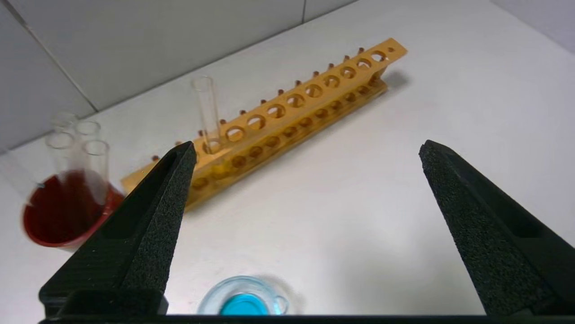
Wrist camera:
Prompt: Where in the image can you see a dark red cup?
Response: (63,216)

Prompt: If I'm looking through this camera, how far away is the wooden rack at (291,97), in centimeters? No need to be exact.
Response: 37 centimetres

